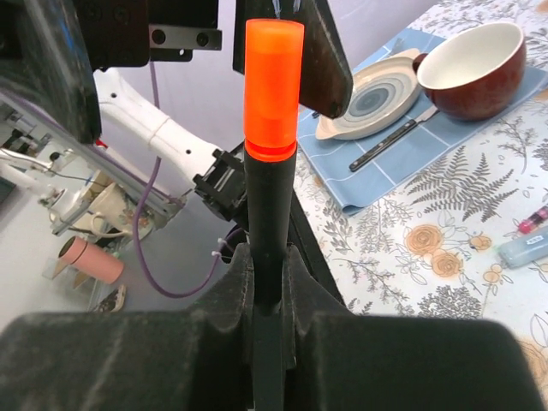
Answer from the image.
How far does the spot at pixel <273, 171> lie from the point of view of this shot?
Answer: 10.0 cm
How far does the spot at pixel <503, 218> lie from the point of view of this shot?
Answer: 33.5 cm
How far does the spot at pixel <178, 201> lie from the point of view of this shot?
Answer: 84.1 cm
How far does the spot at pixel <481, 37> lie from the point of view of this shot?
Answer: 40.8 cm
